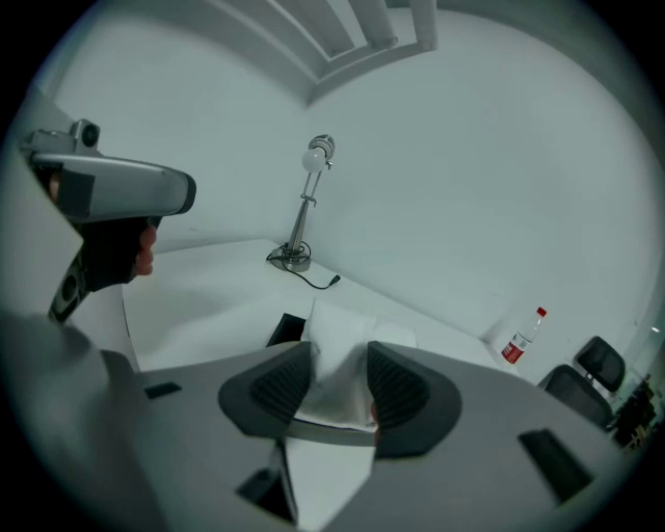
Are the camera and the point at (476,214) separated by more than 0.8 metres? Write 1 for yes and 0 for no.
0

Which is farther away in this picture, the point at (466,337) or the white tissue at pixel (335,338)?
I think the point at (466,337).

